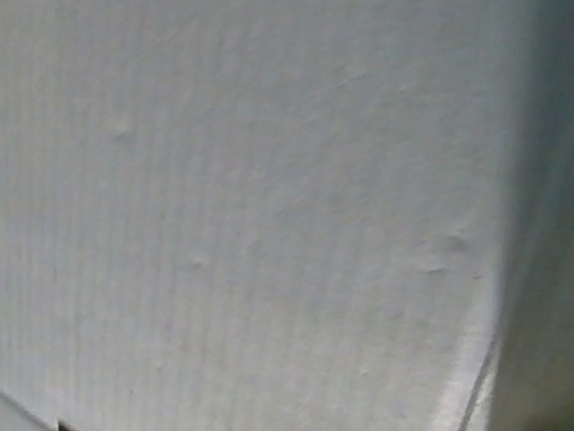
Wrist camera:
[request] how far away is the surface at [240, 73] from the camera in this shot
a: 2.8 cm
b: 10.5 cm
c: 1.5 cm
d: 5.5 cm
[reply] b: 10.5 cm
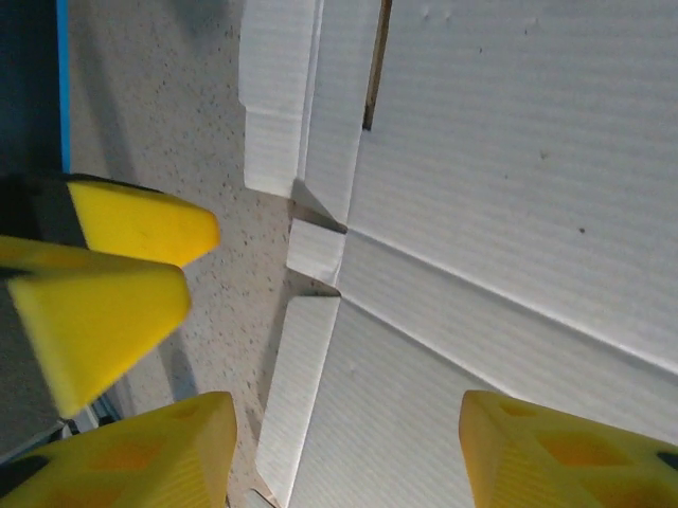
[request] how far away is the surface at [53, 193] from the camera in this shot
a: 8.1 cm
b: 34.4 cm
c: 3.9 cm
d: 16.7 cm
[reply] d: 16.7 cm
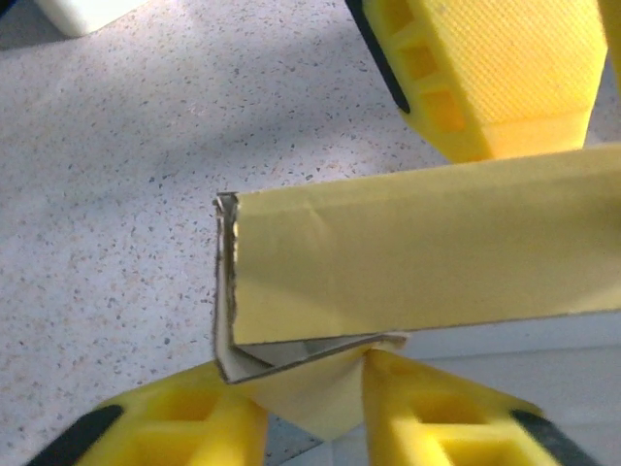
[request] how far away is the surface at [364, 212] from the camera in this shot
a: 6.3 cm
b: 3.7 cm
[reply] a: 6.3 cm
